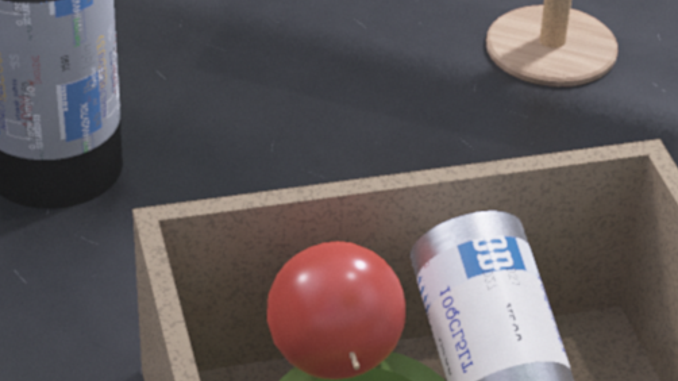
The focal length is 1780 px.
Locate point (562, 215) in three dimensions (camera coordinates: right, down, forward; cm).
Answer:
(12.7, 1.4, 101.0)

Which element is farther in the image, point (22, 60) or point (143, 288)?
point (22, 60)

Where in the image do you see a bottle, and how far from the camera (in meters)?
(492, 320), 0.905 meters

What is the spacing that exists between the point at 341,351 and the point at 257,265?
0.091 m

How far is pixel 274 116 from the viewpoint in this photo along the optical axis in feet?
3.967

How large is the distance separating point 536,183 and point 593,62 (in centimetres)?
28.9

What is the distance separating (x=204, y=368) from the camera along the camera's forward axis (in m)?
1.017

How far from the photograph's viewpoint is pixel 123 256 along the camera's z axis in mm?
1096

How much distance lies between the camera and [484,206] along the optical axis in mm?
990

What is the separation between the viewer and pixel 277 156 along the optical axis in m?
1.176

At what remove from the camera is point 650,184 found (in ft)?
3.276

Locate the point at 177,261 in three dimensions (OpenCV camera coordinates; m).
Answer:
(-0.087, 0.038, 0.961)

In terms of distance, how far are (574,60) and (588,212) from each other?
10.52 inches

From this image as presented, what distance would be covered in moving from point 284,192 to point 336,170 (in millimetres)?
209

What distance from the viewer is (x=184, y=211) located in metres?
0.945

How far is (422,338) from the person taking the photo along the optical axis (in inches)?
41.10
